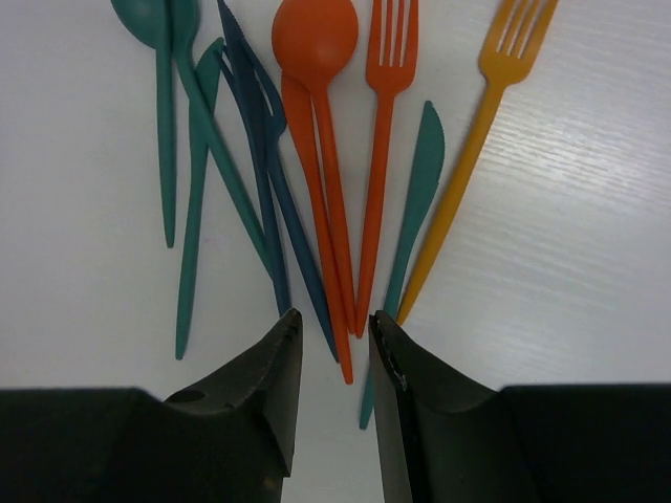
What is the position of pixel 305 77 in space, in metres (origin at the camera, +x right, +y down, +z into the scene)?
(-0.016, -0.082, 0.190)

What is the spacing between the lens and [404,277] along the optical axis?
0.714 feet

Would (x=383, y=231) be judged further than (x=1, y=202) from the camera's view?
No

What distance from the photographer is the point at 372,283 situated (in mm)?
224

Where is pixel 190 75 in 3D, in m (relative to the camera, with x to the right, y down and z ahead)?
(-0.076, -0.090, 0.206)

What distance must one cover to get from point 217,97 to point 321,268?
0.104m

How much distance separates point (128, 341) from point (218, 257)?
0.315 ft

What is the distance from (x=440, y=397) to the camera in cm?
7.2

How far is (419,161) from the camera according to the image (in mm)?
199

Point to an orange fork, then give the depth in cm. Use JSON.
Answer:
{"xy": [389, 73], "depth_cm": 18.8}

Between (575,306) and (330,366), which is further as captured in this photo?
(330,366)

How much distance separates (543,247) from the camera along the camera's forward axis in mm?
200

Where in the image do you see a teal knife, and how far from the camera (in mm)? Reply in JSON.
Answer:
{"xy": [421, 168], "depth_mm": 199}

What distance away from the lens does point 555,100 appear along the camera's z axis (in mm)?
180

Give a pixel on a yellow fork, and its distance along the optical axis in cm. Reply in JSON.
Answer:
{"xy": [509, 53], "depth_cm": 17.7}

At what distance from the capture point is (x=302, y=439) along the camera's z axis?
0.878 ft

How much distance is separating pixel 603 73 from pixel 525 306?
0.366 ft

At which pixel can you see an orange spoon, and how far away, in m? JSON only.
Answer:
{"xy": [315, 47], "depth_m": 0.184}

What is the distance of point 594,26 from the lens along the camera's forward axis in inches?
6.65

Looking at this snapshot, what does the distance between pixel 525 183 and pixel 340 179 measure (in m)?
0.089
